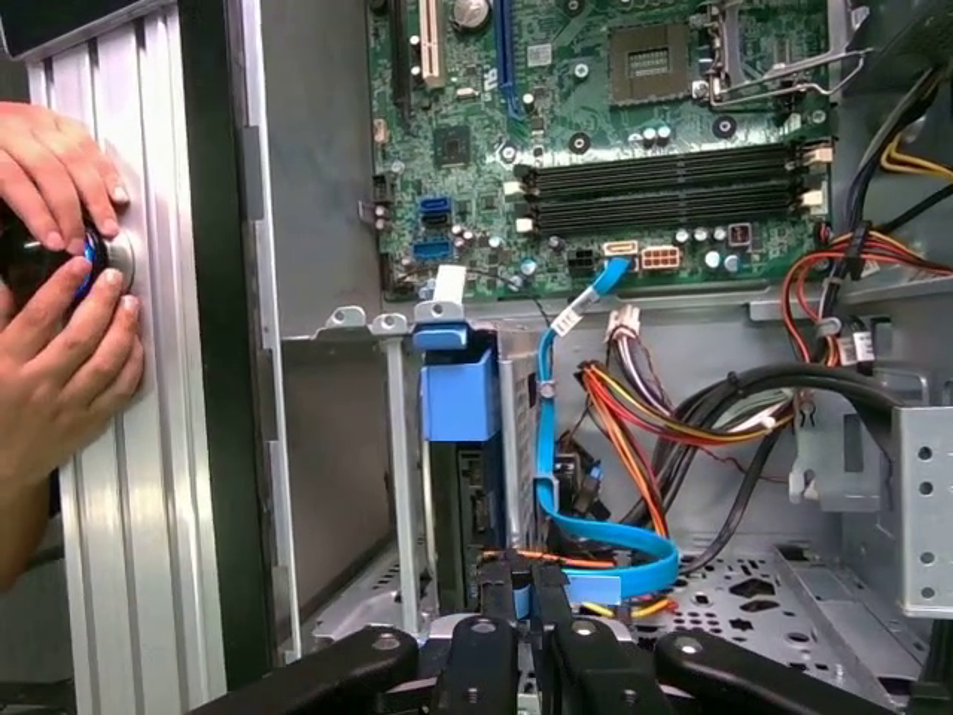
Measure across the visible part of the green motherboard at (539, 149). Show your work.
Real size ≈ 24.5 cm
Opposite edges: (374, 149), (830, 149)
Apparent size = 830 − 374 = 456 px
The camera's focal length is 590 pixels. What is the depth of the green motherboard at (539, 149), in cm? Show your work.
Depth = focal length × real size ÷ apparent size = 590 × 24.5 ÷ 456 = 31.7 cm
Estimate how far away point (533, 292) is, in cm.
33.7
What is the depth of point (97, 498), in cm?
43.5
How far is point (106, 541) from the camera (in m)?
0.435
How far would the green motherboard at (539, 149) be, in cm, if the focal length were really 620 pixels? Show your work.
Depth = focal length × real size ÷ apparent size = 620 × 24.5 ÷ 456 = 33.3 cm
